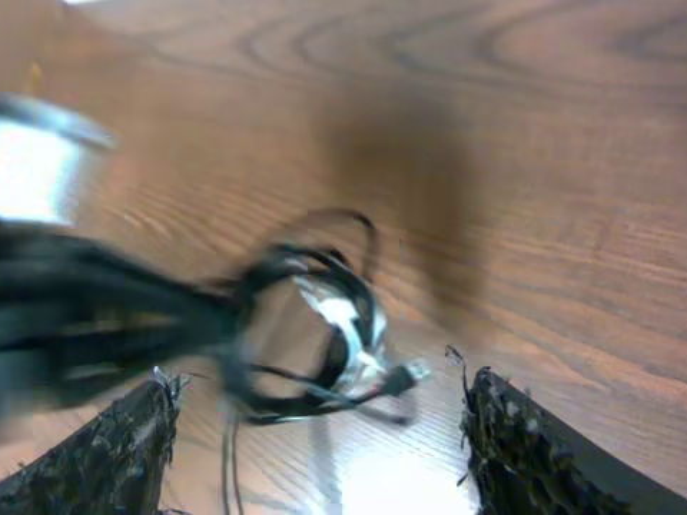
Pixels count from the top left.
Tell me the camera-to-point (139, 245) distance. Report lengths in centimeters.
Close to 56.5 centimeters.
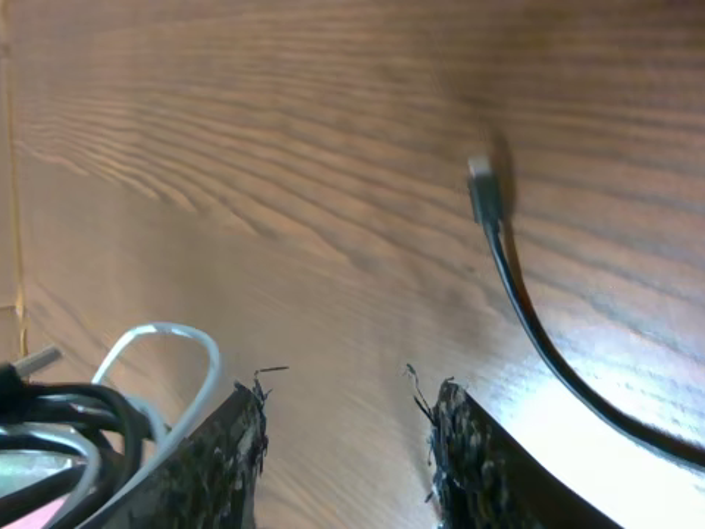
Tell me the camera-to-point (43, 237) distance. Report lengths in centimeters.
Close to 63.7 centimeters.
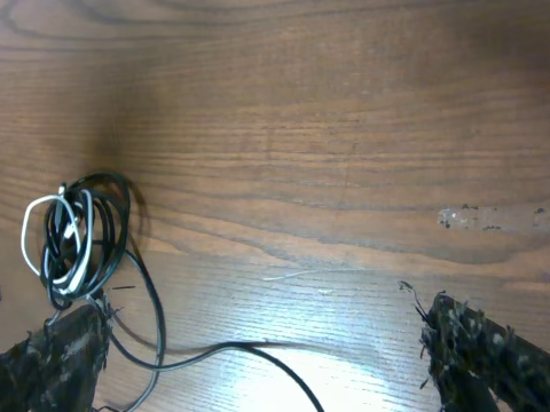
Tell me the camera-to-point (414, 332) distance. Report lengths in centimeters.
Close to 26.7 centimeters.
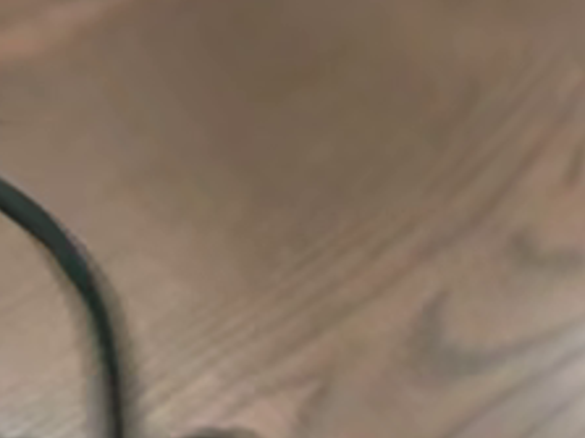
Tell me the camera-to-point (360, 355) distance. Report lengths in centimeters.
Close to 39.2 centimeters.
